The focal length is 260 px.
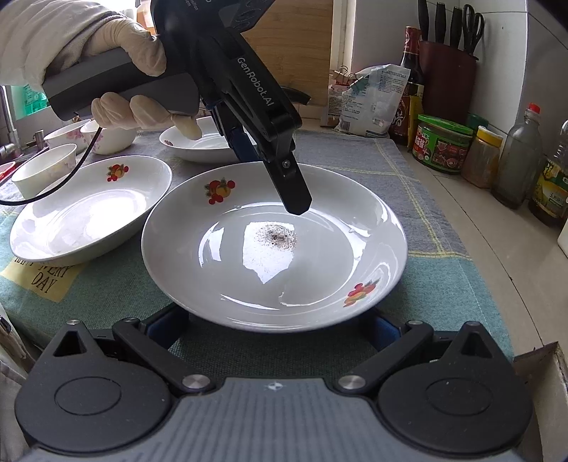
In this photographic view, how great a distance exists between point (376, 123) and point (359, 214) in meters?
0.306

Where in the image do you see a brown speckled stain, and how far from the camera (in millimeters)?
(276, 236), 205 millimeters

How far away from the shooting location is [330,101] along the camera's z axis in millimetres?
463

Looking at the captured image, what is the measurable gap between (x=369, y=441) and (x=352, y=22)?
656 mm

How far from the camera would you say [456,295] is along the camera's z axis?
0.546ft

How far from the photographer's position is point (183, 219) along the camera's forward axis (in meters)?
0.199

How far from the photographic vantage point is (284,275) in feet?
0.572

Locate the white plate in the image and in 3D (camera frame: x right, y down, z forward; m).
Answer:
(273, 256), at (-0.001, 0.010, 0.188)

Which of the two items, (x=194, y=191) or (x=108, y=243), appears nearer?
(x=108, y=243)

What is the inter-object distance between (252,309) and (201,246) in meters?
0.069

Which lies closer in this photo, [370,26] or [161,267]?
[161,267]

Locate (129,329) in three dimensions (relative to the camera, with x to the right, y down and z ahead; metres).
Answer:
(-0.050, 0.030, 0.079)

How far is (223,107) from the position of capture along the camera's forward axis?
0.202 metres

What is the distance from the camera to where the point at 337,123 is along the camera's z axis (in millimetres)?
484

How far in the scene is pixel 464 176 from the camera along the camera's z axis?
0.356 m

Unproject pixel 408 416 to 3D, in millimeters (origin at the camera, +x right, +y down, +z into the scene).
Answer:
(29, 37, 43)

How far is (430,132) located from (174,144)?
1.296 ft

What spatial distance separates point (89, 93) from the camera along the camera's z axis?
0.126 meters

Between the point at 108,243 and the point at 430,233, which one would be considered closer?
the point at 108,243
